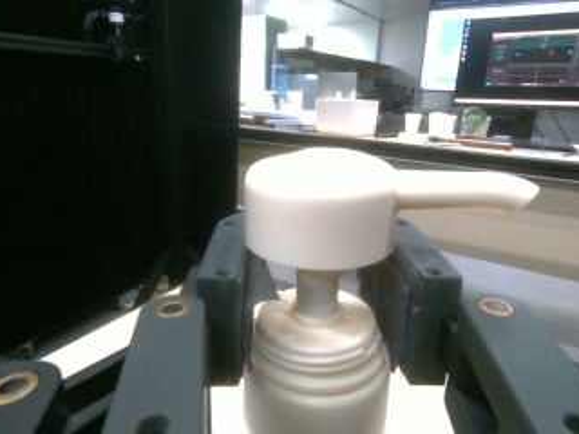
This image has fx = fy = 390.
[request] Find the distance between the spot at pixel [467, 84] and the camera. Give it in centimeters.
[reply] It's roughly 173 cm from the lens.
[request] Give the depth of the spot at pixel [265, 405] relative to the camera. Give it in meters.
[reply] It's about 0.08 m away.
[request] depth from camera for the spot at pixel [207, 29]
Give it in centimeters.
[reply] I'd estimate 130 cm.
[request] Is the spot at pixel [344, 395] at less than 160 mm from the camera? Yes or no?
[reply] Yes.
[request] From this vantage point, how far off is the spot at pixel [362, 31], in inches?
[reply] That's 176 in.
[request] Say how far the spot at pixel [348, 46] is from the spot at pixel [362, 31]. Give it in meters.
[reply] Best guess: 0.23 m.
